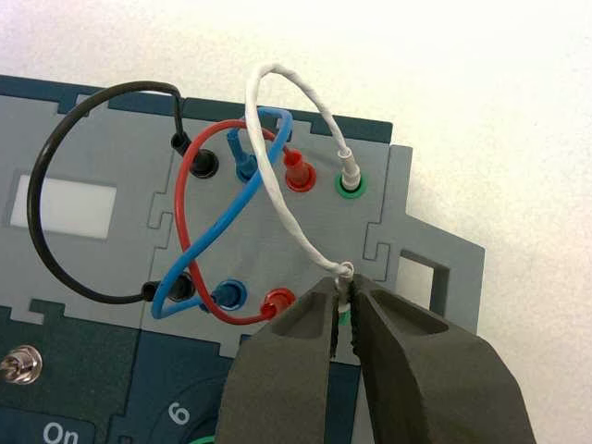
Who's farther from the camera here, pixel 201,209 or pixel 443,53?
pixel 443,53
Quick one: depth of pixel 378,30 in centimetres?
roughly 27.1cm
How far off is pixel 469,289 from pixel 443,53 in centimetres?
roughly 17.8cm
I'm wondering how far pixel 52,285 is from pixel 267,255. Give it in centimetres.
roughly 10.0cm
